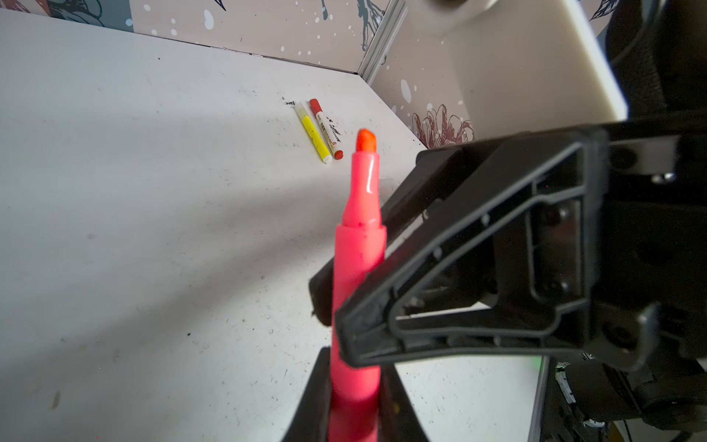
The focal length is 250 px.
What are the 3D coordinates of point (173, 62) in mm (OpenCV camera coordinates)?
(-265, -212, 369)

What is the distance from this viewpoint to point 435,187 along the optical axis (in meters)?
0.099

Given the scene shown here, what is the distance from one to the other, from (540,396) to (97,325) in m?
0.473

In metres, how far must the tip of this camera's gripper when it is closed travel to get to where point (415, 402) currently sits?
0.203

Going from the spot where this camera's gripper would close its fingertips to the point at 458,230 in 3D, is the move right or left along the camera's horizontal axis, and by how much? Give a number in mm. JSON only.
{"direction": "right", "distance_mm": 29}

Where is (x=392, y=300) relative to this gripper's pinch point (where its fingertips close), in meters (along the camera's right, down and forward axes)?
(0.011, -0.030, -0.029)

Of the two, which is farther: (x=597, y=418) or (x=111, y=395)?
(x=597, y=418)

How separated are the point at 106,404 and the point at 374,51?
839mm

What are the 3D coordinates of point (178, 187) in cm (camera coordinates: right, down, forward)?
(-17.9, -2.7, 25.7)

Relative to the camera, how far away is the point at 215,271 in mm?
227

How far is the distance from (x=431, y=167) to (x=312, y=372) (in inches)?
3.17

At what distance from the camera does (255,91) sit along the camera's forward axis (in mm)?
429

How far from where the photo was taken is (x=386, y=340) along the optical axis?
66 millimetres

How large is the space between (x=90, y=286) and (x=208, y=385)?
0.109m

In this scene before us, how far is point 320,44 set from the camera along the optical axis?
2.065 ft

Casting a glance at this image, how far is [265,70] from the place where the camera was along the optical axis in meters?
0.490

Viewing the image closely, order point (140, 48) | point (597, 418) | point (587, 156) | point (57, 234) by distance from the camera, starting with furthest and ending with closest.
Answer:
point (140, 48), point (597, 418), point (57, 234), point (587, 156)

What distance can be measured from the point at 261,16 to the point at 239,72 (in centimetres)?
15.5

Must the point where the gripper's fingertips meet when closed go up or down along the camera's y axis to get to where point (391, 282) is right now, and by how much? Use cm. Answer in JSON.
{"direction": "up", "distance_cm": 3.5}

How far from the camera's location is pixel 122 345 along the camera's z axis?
170 millimetres

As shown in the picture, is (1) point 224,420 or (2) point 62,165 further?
(2) point 62,165

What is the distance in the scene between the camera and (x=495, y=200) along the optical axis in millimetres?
65

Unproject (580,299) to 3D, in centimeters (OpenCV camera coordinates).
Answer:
(6.9, 2.4, 7.5)

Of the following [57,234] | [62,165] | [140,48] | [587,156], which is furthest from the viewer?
[140,48]

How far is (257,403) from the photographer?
187 millimetres

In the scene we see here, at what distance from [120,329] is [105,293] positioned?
2.9 centimetres

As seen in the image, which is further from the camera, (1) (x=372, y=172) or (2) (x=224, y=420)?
(2) (x=224, y=420)
